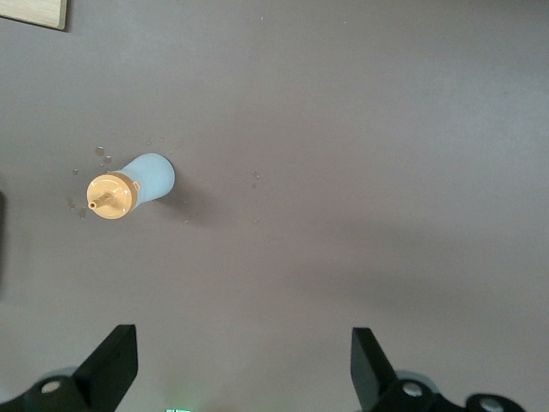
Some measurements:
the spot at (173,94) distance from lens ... 54.7cm.
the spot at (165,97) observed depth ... 54.8cm.
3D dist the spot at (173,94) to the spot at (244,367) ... 48.4cm.
